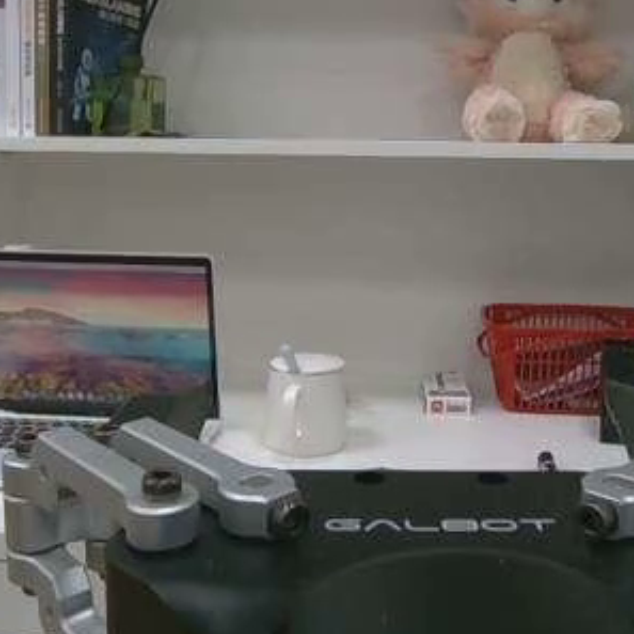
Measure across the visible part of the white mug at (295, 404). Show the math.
Real size ≈ 8.4 cm
Edge pixels: (267, 404), (344, 404)
Size in the image = 344 - 267 = 77 px
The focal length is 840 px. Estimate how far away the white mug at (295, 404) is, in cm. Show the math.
Distance from the camera = focal length · real size / size in the image = 840 · 8.4 / 77 = 91.6 cm
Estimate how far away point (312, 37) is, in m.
1.238
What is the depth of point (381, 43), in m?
1.229
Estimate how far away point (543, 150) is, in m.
0.986
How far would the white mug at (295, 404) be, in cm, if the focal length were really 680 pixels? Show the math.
Distance from the camera = focal length · real size / size in the image = 680 · 8.4 / 77 = 74.2 cm
